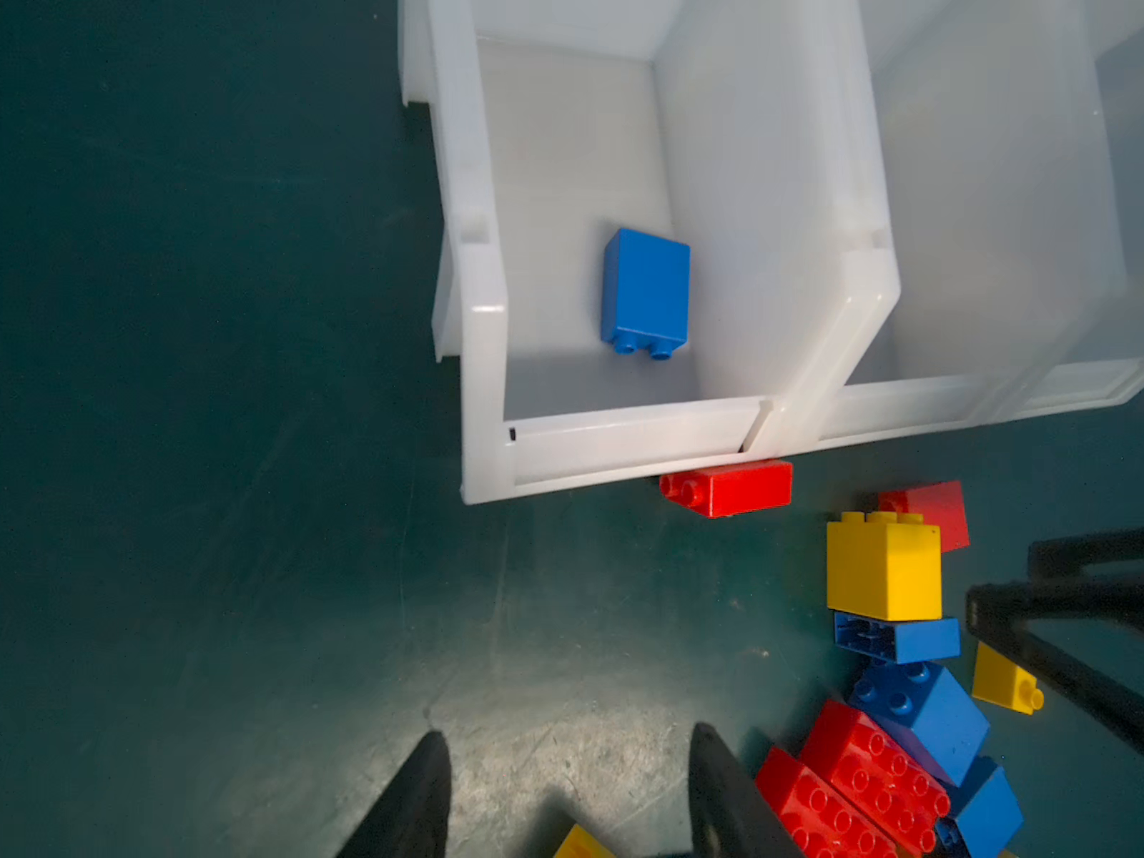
To get the long red lego at [849, 752] sliding toward the blue brick at [643, 260], which side of it do I hit, left or right, camera view? -> right
Suppose the blue brick at [643, 260] slid a tiny bit right within the picture. Would its on-screen distance from the yellow brick at [882, 546] grow? -> no
If y increases upward from the bottom of the image, is the y of the blue brick at [643, 260] minus the y of the yellow brick at [882, 546] positive or negative? -> positive
